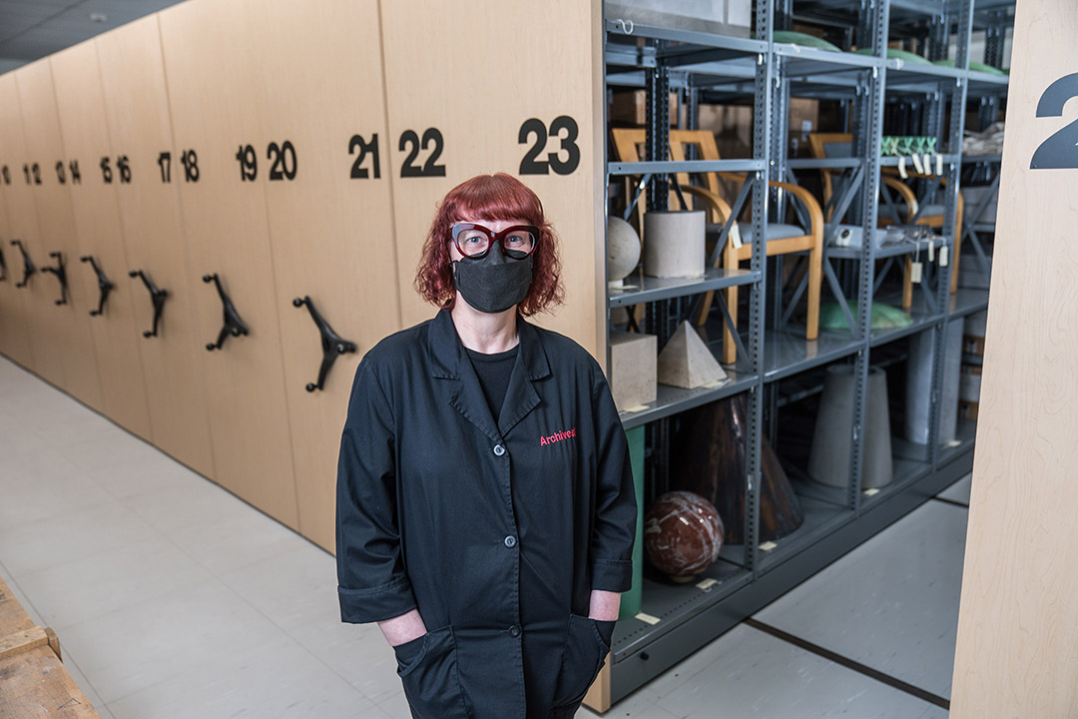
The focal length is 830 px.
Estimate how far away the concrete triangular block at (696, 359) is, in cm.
289.3
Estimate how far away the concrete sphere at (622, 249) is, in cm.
261.3
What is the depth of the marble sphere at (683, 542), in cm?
292.8
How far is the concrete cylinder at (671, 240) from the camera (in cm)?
281.6
